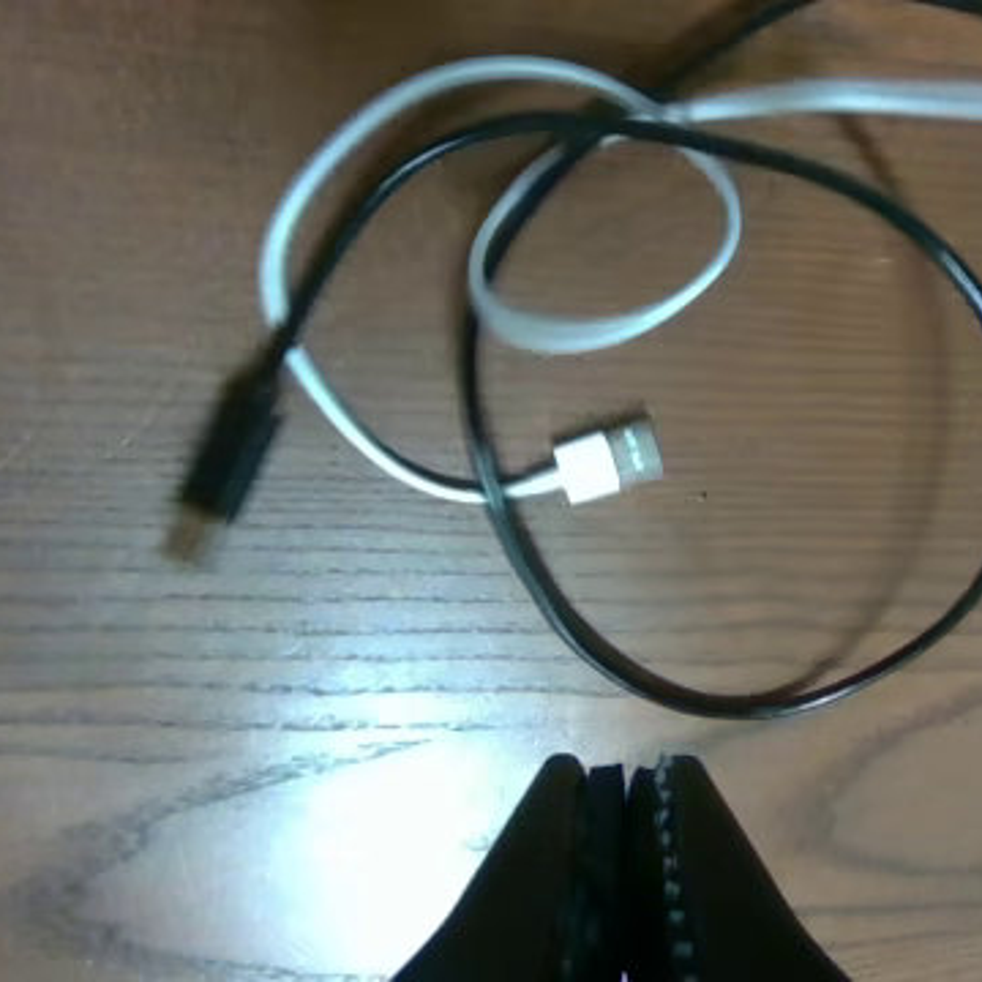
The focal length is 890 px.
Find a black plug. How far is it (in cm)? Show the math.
Position in the image: (233, 445)
Edge pixels: (185, 560), (274, 352)
Size in the image = √((274 - 185)² + (560 - 352)²) = 226 px
Actual size ≈ 5.3 cm
Depth = focal length × actual size / size in the image = 890 × 5.3 / 226 = 20.9 cm
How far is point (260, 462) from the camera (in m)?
0.20
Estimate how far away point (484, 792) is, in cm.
24.1
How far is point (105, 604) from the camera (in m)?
0.20
